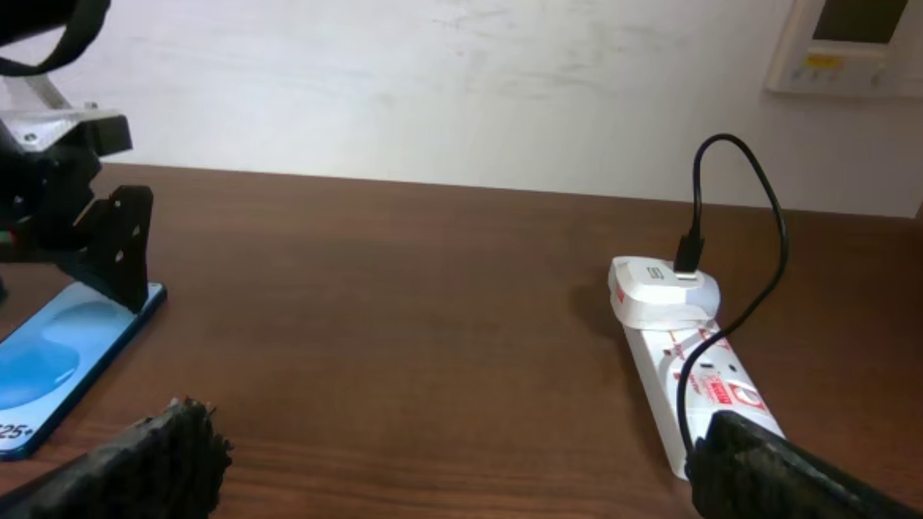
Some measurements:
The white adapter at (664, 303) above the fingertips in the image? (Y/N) Y.
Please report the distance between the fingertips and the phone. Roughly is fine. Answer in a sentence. The distance from the fingertips to the phone is 33 centimetres.
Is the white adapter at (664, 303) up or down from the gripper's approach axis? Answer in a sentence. For pointing at the white adapter at (664, 303), the required vertical shift in the gripper frame is down.
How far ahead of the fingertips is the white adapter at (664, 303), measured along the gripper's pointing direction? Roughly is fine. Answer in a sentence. Along the tool axis, the white adapter at (664, 303) sits beyond the tool tip by 23 centimetres.
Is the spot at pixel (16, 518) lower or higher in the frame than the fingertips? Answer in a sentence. In the frame, the spot at pixel (16, 518) appears lower than the fingertips.
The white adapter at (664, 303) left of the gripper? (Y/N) N
